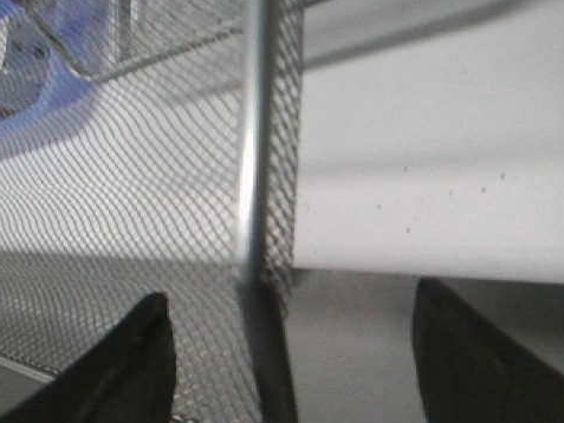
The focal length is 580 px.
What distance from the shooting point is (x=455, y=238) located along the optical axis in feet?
0.669

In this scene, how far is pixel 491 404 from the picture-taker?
3.03 inches

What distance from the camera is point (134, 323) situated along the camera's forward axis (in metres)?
0.100

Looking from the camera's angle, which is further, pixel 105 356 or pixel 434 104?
pixel 434 104

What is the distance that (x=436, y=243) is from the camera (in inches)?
8.23

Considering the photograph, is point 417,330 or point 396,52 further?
point 396,52

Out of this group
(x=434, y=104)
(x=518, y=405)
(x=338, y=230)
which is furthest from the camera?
(x=338, y=230)

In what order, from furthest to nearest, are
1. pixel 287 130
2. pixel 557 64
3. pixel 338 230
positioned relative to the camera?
1. pixel 338 230
2. pixel 557 64
3. pixel 287 130

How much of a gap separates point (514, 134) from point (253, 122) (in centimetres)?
13.2

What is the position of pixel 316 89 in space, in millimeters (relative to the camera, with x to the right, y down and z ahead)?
(15, -55, 256)

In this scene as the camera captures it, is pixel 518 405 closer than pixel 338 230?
Yes

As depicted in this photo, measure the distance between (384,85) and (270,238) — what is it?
155 mm

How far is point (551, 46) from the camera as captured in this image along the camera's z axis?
0.611ft

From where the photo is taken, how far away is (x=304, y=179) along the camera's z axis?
10.06 inches

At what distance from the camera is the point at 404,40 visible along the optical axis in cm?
22.6

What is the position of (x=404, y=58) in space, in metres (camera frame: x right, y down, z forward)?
(0.048, -0.060, 0.225)

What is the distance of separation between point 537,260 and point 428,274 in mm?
41

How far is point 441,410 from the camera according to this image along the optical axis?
3.92 inches

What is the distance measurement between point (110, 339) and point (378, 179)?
15.2cm

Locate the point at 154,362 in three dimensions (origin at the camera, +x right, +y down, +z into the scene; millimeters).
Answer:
(-21, 25, 98)

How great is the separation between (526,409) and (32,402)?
0.200ft

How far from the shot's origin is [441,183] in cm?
20.9

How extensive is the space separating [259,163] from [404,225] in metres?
0.138
